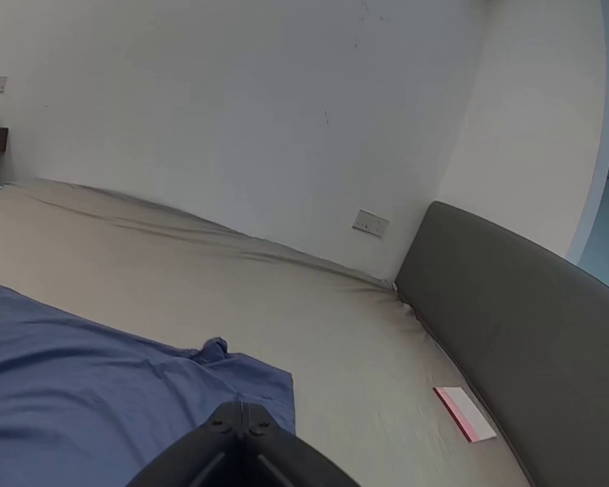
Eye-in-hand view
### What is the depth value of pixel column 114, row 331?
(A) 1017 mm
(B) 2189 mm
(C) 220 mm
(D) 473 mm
D

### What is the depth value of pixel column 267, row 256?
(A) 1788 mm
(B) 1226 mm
B

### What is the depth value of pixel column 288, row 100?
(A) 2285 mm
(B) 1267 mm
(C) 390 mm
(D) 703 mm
B

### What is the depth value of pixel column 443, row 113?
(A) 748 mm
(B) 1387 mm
B

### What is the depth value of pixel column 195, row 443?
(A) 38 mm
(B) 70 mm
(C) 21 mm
B

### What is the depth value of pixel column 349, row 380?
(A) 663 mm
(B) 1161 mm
A

